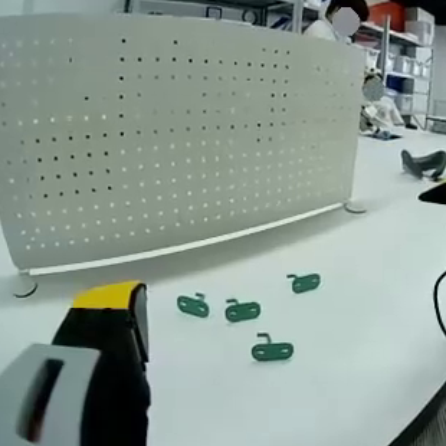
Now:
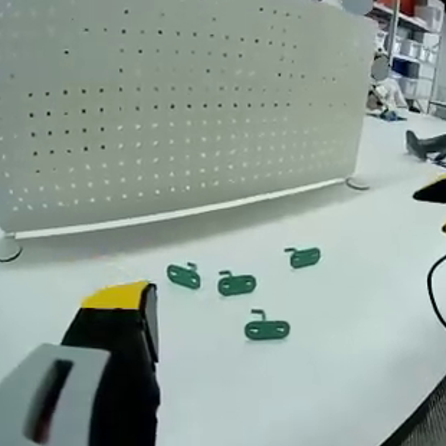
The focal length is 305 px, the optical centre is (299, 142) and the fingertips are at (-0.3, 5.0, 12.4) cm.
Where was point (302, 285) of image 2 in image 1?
[305, 309]
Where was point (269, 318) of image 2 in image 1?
[274, 341]
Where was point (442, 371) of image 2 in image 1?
[444, 383]
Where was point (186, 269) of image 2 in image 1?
[194, 299]
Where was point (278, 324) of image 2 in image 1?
[282, 346]
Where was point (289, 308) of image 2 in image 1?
[293, 331]
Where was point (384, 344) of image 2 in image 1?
[387, 361]
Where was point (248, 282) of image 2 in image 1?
[252, 309]
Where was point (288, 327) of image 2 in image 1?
[292, 348]
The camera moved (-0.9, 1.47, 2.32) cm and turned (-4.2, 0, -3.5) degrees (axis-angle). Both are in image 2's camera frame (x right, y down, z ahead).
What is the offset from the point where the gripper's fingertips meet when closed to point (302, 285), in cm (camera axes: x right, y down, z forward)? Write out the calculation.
Same point in image 1: (305, 309)
Lens distortion: too large to triangulate
Estimated depth ≈ 34.5 cm
Right of the camera ≈ 0.4 cm
Down from the camera ≈ 17.6 cm
From the fingertips = (right, down, depth) − fingertips = (0.4, 17.6, 34.5) − (-0.3, 5.0, 12.4) = (0.7, 12.6, 22.1) cm
Would the fingertips close on that exact spot? no
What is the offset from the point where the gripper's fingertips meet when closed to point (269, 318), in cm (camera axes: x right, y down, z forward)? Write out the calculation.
Same point in image 1: (274, 341)
Lens distortion: too large to triangulate
Estimated depth ≈ 28.5 cm
Right of the camera ≈ -3.2 cm
Down from the camera ≈ 18.8 cm
From the fingertips = (right, down, depth) − fingertips = (-3.2, 18.8, 28.5) − (-0.3, 5.0, 12.4) = (-2.9, 13.8, 16.1) cm
Would the fingertips close on that exact spot? no
